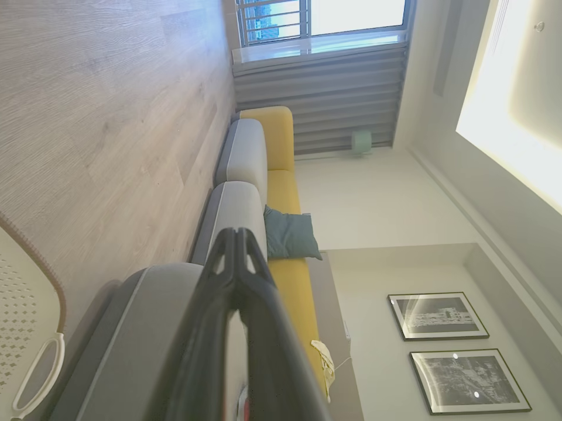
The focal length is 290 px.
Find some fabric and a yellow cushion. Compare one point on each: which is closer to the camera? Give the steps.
Fabric: at (290, 240), depth ≈ 213.9 cm
Yellow cushion: at (275, 116), depth ≈ 302.0 cm
Depths: 213.9 < 302.0
Closer to the camera: fabric
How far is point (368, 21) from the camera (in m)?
3.331
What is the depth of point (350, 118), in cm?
378.9
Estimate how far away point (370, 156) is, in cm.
381.4
